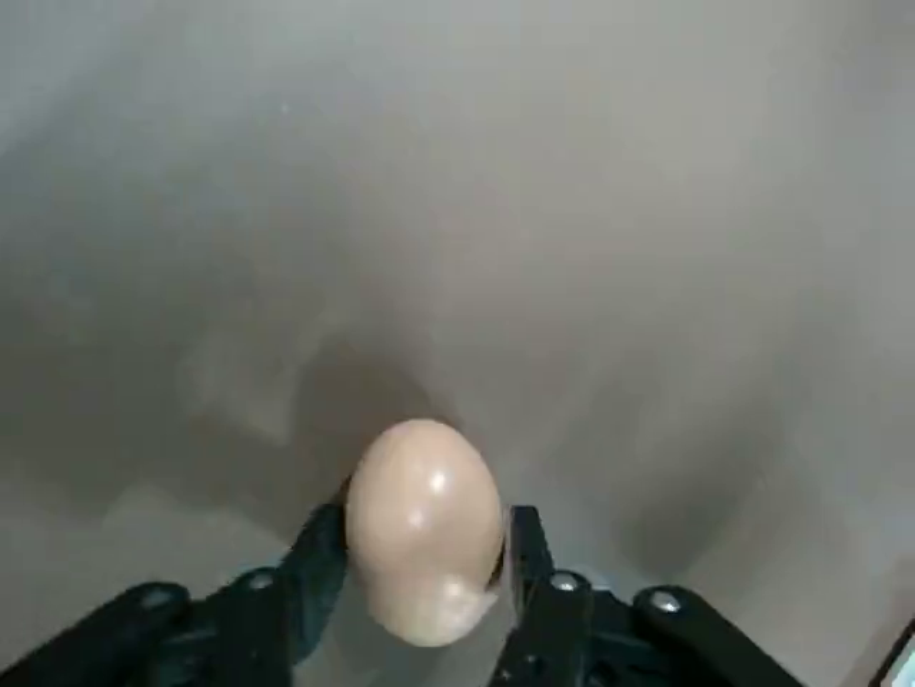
> how should u move the fingers to reach the egg seen at (423, 507) (side, height, depth)
Give it in inches.
0.0 inches left; 0.6 inches up; 0.8 inches back.
